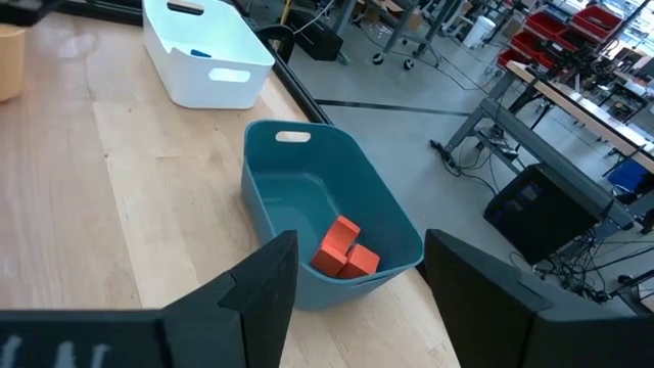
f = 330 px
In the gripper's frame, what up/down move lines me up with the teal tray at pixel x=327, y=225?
down: 12.9 cm

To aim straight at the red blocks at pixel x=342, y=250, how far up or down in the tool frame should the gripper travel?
down: 13.4 cm

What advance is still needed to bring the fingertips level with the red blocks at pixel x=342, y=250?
approx. 21.4 cm

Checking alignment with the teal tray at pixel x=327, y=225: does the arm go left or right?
left

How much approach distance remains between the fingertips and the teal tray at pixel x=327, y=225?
approx. 26.4 cm

